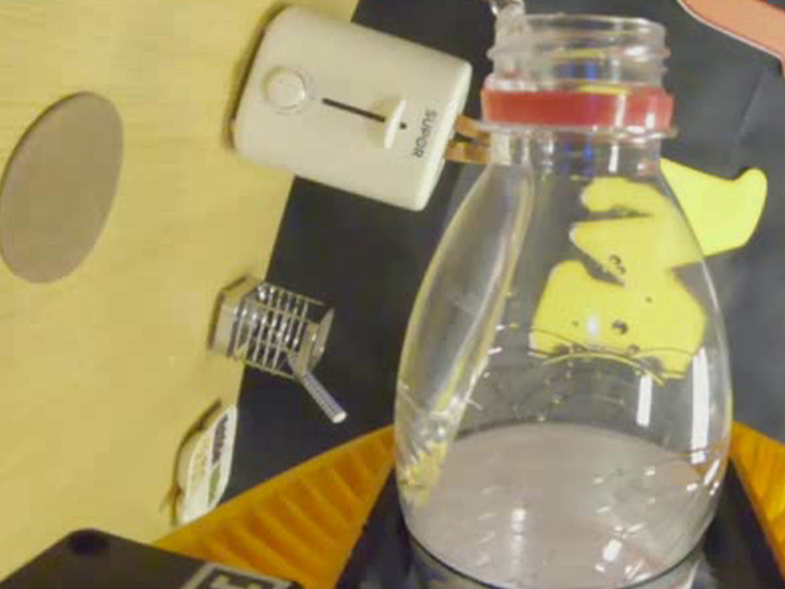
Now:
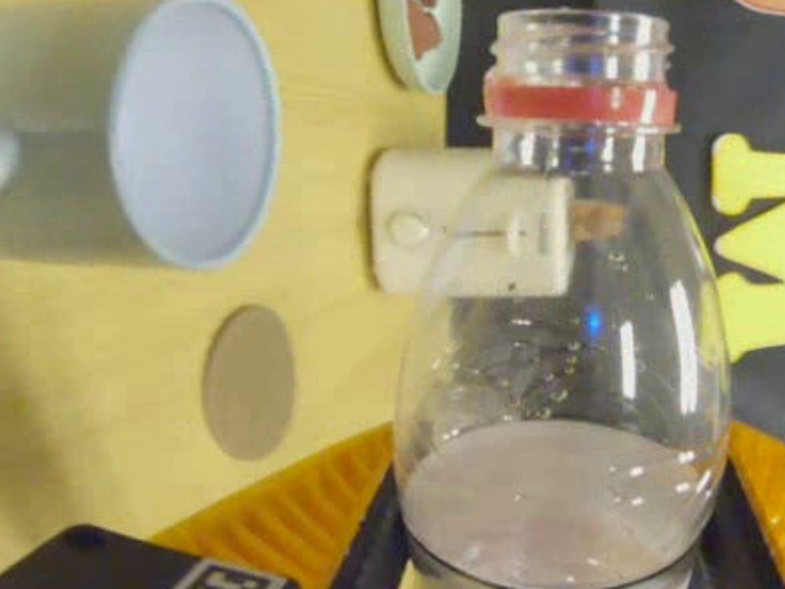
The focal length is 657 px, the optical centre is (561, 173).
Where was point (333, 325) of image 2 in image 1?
[169, 164]
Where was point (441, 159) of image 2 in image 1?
[347, 34]
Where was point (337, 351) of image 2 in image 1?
[164, 195]
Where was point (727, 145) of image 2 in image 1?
hidden
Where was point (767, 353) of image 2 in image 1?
hidden
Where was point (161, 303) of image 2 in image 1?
out of view
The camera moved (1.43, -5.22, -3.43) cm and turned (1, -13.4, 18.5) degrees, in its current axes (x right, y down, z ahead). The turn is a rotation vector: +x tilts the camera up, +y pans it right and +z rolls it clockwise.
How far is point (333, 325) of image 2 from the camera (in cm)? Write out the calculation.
In image 1: (169, 164)
Lens distortion: too large to triangulate
Estimated depth ≈ 43.4 cm
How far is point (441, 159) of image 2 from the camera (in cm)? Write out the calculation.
In image 1: (347, 34)
Lens distortion: too large to triangulate
Estimated depth ≈ 50.0 cm
